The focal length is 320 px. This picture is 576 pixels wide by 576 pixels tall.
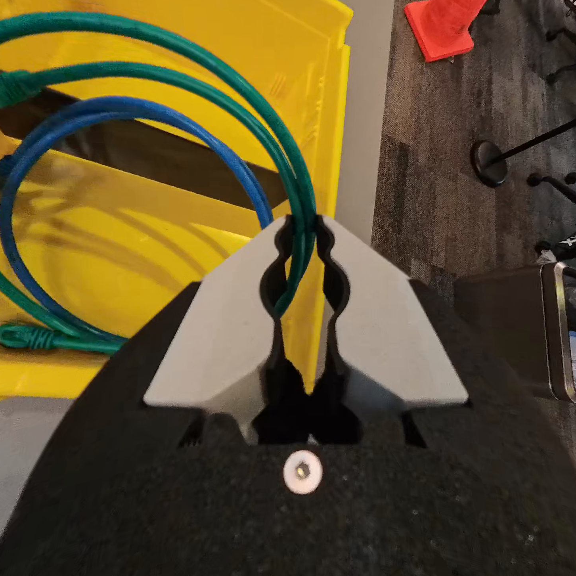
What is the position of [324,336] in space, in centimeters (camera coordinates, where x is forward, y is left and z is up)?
(29.3, -3.5, -4.1)

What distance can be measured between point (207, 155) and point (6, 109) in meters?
0.113

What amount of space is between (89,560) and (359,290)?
7.2 centimetres

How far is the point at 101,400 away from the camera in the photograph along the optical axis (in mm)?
70

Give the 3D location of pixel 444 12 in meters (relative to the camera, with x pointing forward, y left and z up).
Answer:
(1.248, -0.705, 1.243)

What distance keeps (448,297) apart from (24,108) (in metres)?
1.362

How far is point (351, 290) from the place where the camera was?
91 millimetres

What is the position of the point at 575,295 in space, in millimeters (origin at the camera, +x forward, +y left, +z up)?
(1024, -976, -18)

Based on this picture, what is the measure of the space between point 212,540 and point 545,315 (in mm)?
1223

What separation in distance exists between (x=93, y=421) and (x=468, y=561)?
0.212 ft

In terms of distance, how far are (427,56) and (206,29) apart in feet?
5.241

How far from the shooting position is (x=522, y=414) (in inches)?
2.42

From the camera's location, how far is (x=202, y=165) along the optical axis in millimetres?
216

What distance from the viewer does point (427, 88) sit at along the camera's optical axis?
4.498 ft

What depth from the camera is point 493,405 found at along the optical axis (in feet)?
0.207

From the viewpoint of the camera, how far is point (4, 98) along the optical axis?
0.416 feet

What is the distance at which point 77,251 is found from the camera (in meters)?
0.229

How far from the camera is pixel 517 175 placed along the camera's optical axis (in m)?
1.560
